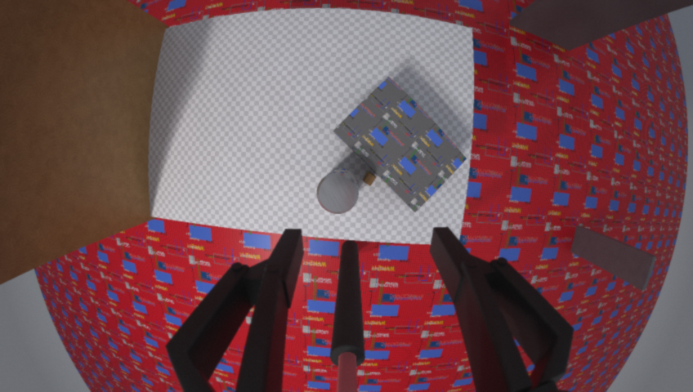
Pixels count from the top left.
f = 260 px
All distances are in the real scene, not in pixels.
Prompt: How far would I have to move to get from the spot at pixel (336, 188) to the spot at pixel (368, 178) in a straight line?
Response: 9cm.

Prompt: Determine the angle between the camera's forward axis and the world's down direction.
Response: 9 deg.

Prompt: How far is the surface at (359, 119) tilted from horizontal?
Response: 0 deg.

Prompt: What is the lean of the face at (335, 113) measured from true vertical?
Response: 90 deg.

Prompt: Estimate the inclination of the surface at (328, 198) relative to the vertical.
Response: 90 deg.

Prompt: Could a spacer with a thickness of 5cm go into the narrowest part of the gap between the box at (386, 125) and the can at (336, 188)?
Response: No.

